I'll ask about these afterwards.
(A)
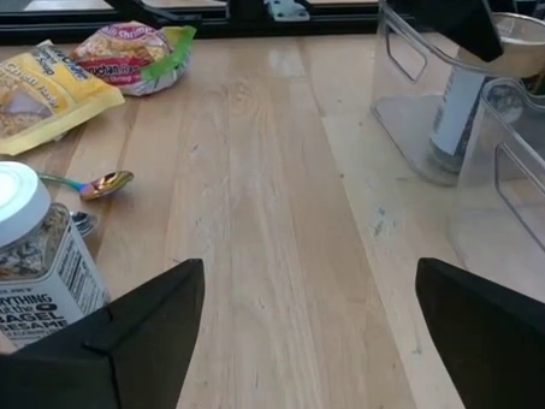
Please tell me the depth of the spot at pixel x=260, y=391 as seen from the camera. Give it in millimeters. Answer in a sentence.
The spot at pixel x=260, y=391 appears at a camera distance of 206 mm.
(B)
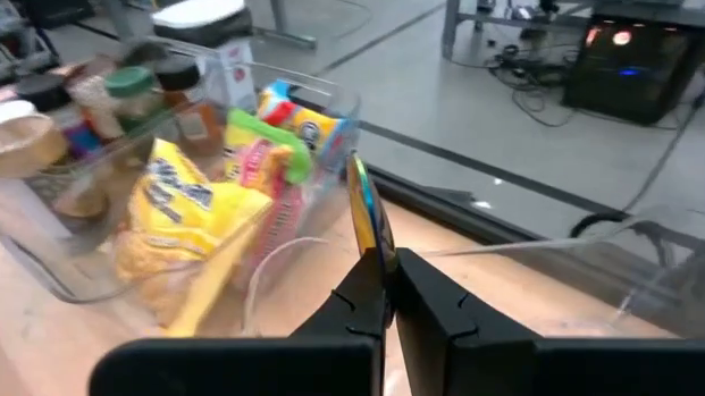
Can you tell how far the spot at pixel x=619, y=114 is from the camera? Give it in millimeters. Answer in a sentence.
The camera is separated from the spot at pixel x=619, y=114 by 1910 mm.
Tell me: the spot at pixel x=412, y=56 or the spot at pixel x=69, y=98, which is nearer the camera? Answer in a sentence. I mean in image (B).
Measured from the camera, the closer of the spot at pixel x=412, y=56 and the spot at pixel x=69, y=98 is the spot at pixel x=69, y=98.
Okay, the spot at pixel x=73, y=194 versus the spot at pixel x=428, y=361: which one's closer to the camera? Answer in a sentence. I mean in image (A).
Of the spot at pixel x=73, y=194 and the spot at pixel x=428, y=361, the shallower in depth is the spot at pixel x=428, y=361.
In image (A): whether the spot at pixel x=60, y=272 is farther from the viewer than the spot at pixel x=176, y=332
Yes
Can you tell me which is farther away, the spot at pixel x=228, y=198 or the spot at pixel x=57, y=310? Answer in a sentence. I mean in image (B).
Of the spot at pixel x=228, y=198 and the spot at pixel x=57, y=310, the one with the larger depth is the spot at pixel x=57, y=310.
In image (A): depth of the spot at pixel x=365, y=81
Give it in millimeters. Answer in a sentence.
The spot at pixel x=365, y=81 lies at roughly 453 mm from the camera.
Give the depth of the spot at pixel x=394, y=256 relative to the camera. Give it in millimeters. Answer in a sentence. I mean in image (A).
The distance between the lens and the spot at pixel x=394, y=256 is 271 mm.
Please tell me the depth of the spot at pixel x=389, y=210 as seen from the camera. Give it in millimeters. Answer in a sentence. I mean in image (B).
The range from the camera to the spot at pixel x=389, y=210 is 357 mm.
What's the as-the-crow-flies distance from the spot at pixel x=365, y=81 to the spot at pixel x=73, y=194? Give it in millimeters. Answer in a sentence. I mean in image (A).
In the real scene, the spot at pixel x=365, y=81 and the spot at pixel x=73, y=194 are separated by 332 mm, point to point.
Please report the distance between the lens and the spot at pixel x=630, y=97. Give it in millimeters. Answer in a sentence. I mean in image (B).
The spot at pixel x=630, y=97 sits 1846 mm from the camera.
